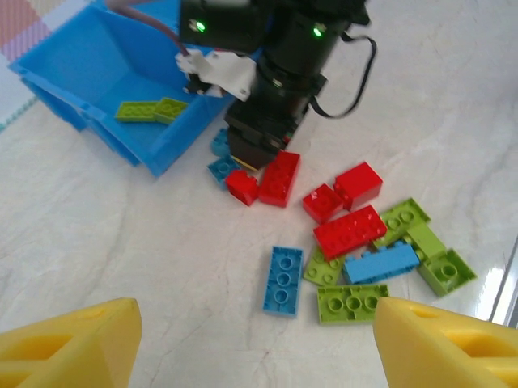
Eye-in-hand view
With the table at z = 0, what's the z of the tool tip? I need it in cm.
22.9 centimeters

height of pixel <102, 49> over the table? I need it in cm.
6.1 centimeters

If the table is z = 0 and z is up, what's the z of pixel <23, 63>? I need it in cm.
10.8 centimeters

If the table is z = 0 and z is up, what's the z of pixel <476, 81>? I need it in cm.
0.0 centimeters

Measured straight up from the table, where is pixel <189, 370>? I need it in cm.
0.0 centimeters

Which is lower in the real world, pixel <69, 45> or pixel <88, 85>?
Pixel <88, 85>

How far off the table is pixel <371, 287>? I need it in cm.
1.9 centimeters

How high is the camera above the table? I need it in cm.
32.6 centimeters

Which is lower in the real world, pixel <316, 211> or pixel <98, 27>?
Pixel <316, 211>

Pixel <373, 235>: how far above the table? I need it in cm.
3.4 centimeters

